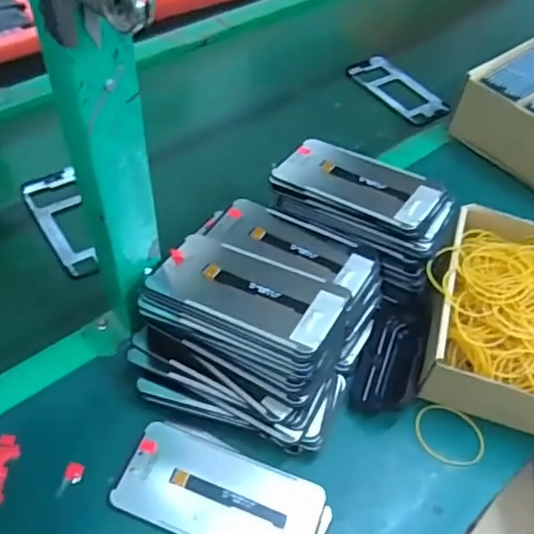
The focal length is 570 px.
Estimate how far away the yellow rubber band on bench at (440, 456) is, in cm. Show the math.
Edge pixels: (415, 435), (483, 435)
Real span ≈ 5.9 cm
Apparent span = 483 - 415 = 68 px
Distance = focal length · real span / apparent span = 570 · 5.9 / 68 = 49.5 cm
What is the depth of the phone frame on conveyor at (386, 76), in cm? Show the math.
Edge pixels: (360, 61), (436, 119)
Real span ≈ 14.0 cm
Apparent span = √((436 - 360)² + (119 - 61)²) = 96 px
Distance = focal length · real span / apparent span = 570 · 14.0 / 96 = 83.1 cm
